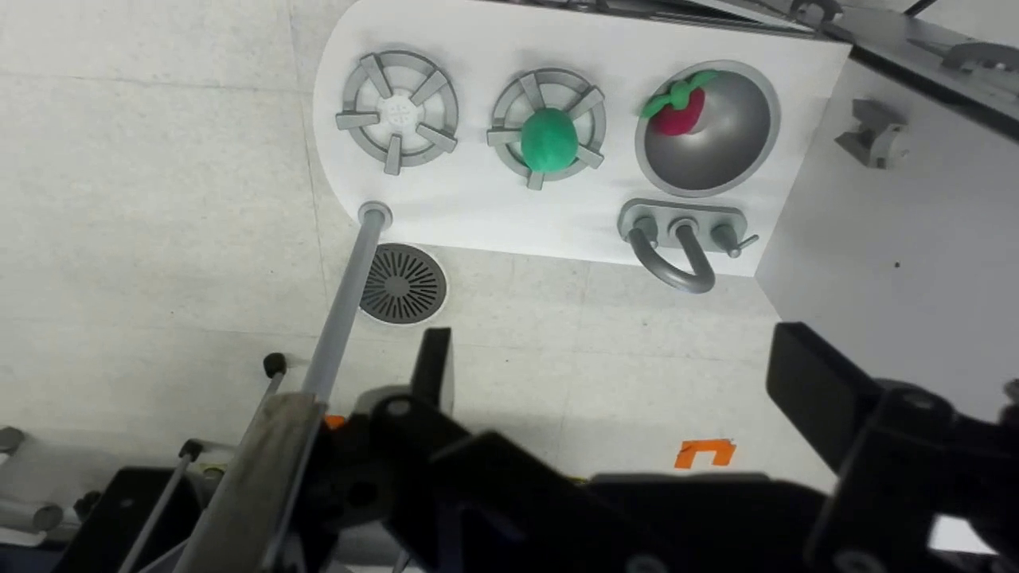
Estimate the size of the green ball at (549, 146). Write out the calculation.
True span ≈ 6.8 cm
Edges: (549, 108), (549, 172)
Span in pixels = 172 − 108 = 64 px
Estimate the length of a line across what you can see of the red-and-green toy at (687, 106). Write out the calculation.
True span ≈ 5.1 cm
Edges: (671, 84), (697, 120)
Span in pixels = √((697 − 671)² + (120 − 84)²) = 44 px
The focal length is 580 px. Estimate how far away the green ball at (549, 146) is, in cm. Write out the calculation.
Depth = focal length × true span ÷ span in pixels = 580 × 6.8 ÷ 64 = 61.6 cm
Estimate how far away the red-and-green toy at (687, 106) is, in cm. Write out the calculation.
Depth = focal length × true span ÷ span in pixels = 580 × 5.1 ÷ 44 = 67.2 cm
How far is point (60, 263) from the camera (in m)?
1.373
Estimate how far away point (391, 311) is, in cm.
138.1
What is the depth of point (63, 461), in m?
1.774
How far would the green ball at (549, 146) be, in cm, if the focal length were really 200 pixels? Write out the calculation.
Depth = focal length × true span ÷ span in pixels = 200 × 6.8 ÷ 64 = 21.2 cm
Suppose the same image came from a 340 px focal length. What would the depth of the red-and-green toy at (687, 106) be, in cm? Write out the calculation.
Depth = focal length × true span ÷ span in pixels = 340 × 5.1 ÷ 44 = 39.4 cm
